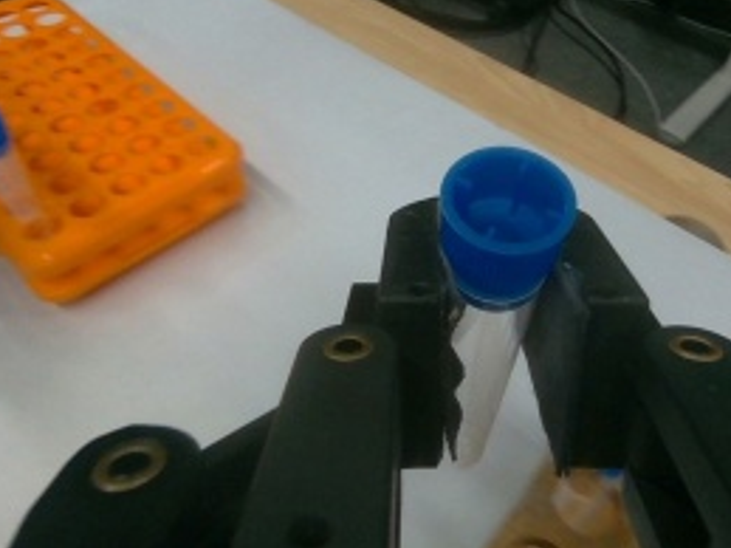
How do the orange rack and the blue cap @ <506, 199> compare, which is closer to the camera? the blue cap
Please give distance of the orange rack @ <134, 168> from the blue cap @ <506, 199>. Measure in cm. 29.6 cm
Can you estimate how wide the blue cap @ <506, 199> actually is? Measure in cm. 1.7 cm
